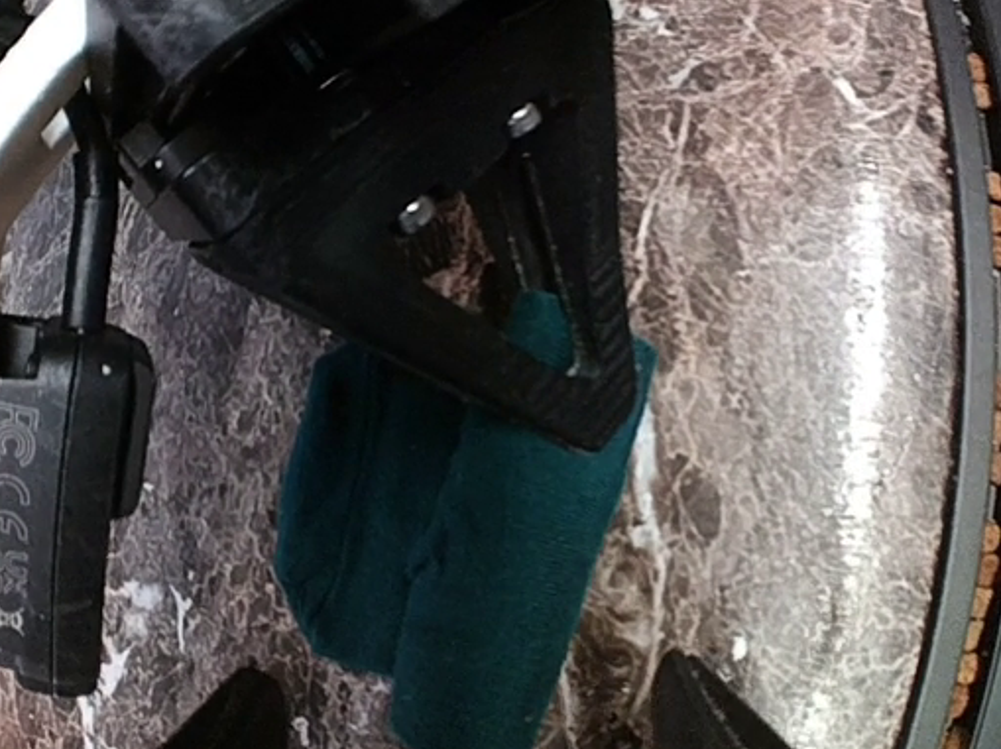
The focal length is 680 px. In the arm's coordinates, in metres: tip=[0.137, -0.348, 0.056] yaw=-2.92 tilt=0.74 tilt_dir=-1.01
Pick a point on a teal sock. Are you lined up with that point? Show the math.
Teal sock: pixel (512, 545)
Spot straight below the gripper: (500, 666)
Offset right in the image ≈ 0.003 m
Offset up in the image ≈ 0.021 m
Image right, in the arm's axes = (cos(yaw), sin(yaw)) = (cos(-2.92), sin(-2.92)) = (-0.976, -0.220)
Image up, in the arm's axes = (-sin(yaw), cos(yaw)) = (0.220, -0.976)
Move = offset right × image right + offset up × image up = 0.003 × (-0.976, -0.220) + 0.021 × (0.220, -0.976) = (0.002, -0.021) m
Target = tip + move = (0.137, -0.348) + (0.002, -0.021) = (0.139, -0.369) m
Distance to move = √(0.002² + (-0.021)²) = 0.021 m
Lined up (within 0.02 m)? 0.021 ≥ 0.02, so no
